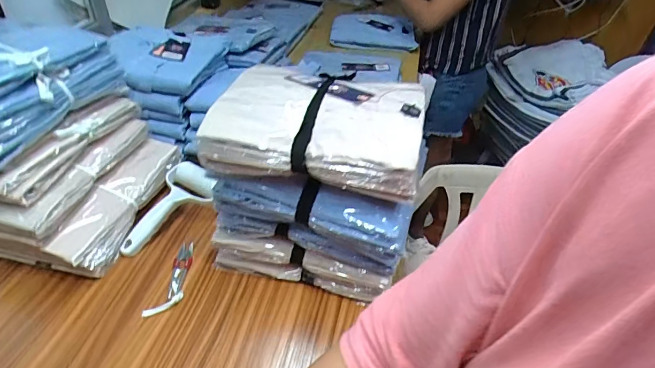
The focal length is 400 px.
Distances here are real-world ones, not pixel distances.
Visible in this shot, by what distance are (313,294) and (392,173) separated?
0.821ft

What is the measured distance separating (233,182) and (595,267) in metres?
0.403

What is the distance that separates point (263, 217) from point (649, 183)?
1.376ft

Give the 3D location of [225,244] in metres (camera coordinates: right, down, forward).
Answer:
(-0.145, 0.086, 0.567)

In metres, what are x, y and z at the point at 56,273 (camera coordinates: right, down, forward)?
(-0.383, 0.126, 0.564)

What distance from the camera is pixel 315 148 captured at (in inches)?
17.56

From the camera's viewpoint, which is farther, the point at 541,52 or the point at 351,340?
the point at 541,52

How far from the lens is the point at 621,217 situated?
17.4 cm

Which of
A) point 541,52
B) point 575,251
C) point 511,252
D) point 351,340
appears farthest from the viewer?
point 541,52

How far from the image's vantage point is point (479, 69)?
1.281 meters

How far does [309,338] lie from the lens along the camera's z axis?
535 mm

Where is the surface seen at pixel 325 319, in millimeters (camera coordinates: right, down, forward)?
(-3, 189, 557)

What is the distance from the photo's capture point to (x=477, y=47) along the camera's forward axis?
1229 mm

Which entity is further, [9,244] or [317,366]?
[9,244]

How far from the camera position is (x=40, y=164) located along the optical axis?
527 millimetres

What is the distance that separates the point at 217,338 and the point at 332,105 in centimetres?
33.5

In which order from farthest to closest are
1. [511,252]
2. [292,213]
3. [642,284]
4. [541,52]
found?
1. [541,52]
2. [292,213]
3. [511,252]
4. [642,284]

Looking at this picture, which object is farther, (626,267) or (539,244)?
(539,244)

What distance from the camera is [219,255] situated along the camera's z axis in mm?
584

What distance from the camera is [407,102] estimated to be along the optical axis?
507 mm

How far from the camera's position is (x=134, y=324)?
0.532 m

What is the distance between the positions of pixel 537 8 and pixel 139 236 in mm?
1880

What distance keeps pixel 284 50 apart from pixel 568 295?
102.9cm
